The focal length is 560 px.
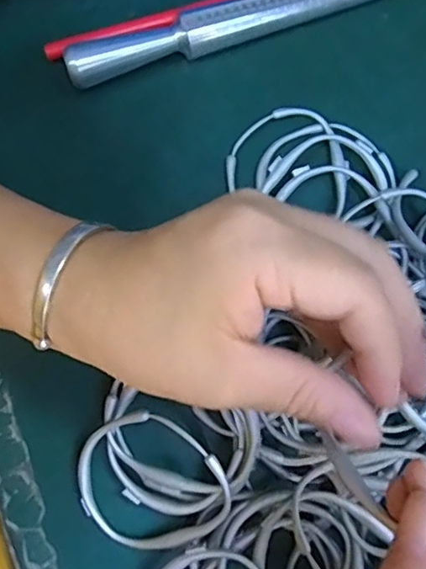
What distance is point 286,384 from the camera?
0.18 meters

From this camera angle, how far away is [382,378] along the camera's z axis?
0.18 m

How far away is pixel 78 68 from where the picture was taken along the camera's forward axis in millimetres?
261

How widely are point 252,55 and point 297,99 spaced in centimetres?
3.4

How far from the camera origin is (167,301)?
0.17m

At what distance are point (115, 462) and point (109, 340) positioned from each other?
3.87 inches

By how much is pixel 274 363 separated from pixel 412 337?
0.05 metres

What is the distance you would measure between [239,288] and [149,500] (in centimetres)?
13.2

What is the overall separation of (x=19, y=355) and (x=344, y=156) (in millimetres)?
185

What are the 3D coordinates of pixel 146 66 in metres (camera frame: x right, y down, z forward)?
(-0.034, -0.112, 0.276)

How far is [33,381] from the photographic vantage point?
0.27m

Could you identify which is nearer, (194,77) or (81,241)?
(81,241)

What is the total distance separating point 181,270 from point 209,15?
161 mm

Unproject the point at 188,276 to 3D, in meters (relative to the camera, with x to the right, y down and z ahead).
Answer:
(-0.007, -0.003, 0.166)

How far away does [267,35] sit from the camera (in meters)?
0.28

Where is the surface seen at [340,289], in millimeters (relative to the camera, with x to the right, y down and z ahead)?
(36, 1, 163)

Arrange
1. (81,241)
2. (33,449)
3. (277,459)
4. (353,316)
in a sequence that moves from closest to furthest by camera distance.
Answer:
(353,316)
(81,241)
(277,459)
(33,449)

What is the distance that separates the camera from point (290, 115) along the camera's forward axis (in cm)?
27.7

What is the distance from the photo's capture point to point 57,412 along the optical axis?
0.27 m

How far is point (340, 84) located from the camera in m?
0.28

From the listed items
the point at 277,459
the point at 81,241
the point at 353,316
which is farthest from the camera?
the point at 277,459

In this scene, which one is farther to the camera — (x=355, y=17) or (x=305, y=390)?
(x=355, y=17)

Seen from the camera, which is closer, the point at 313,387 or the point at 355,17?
the point at 313,387
